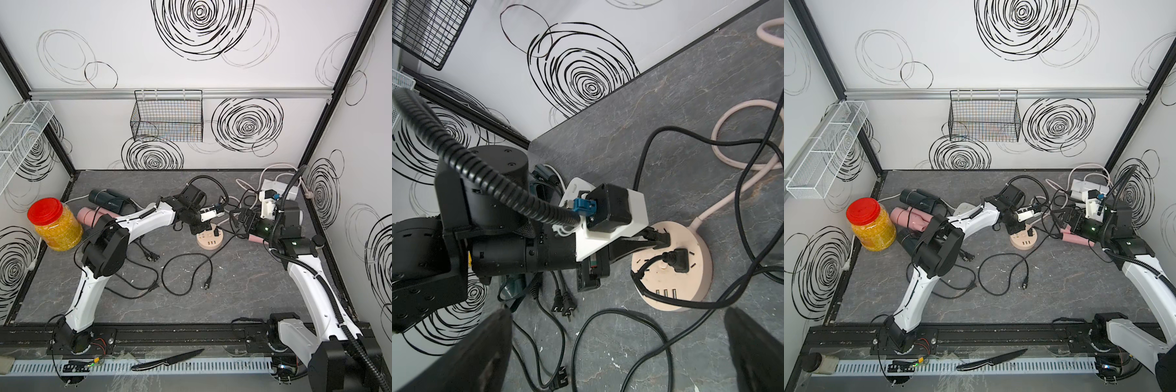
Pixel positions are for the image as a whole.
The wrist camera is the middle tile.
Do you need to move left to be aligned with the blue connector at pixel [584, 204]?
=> Yes
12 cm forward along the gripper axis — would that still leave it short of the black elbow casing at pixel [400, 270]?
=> No
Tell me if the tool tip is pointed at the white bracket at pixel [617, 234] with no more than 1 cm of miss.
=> No
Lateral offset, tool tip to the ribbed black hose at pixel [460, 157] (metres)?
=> About 0.074 m to the left.
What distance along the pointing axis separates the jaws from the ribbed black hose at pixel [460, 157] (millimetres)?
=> Still 34 mm.
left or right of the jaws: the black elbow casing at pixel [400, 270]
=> The black elbow casing at pixel [400, 270]? left.
